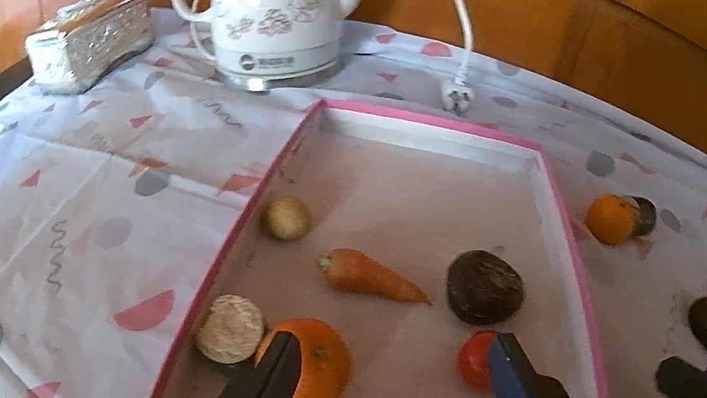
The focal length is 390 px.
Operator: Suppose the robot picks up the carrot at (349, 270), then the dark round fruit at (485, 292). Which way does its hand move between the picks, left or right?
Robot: Right
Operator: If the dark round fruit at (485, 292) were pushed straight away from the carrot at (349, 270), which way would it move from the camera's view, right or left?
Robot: Right
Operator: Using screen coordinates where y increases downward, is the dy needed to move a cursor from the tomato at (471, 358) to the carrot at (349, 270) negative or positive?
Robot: Negative
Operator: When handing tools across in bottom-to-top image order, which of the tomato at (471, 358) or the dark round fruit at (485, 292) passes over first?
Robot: The tomato
